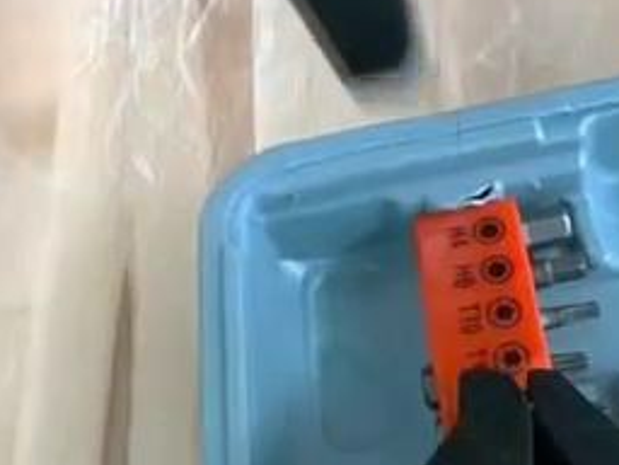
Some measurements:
**How far off is the surface at (42, 286) from whoever took this picture?
A. 10.8 centimetres B. 24.3 centimetres C. 16.2 centimetres**
C.

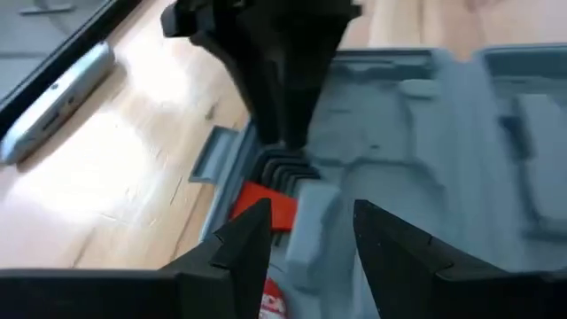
**How far off is the red tool holder at (283, 212) from whoever took this picture?
A. 7.6 centimetres B. 22.2 centimetres C. 10.8 centimetres D. 15.5 centimetres**
D.

